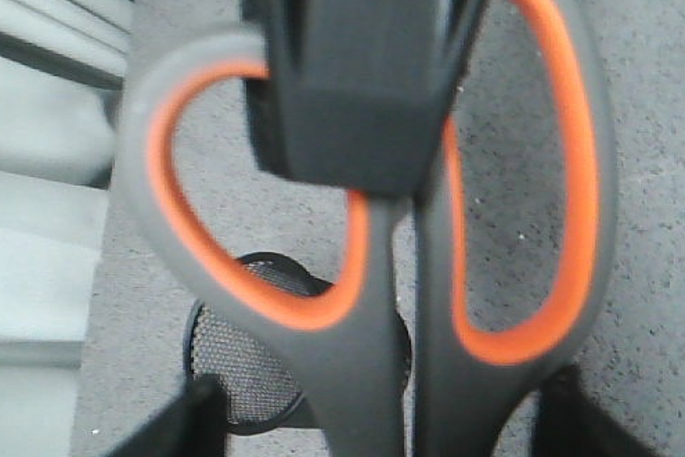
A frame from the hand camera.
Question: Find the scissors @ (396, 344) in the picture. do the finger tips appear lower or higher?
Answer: lower

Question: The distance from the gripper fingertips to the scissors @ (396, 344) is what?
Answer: ~1.4 centimetres

